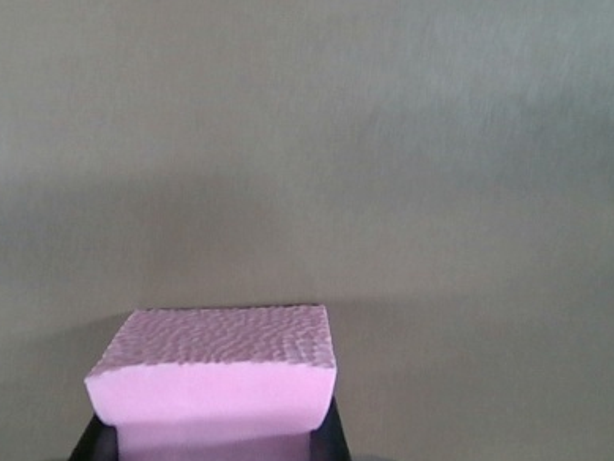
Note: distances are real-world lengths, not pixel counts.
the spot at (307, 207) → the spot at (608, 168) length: 97 mm.
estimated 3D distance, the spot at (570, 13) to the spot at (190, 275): 144 mm.
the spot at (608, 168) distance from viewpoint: 201 mm.
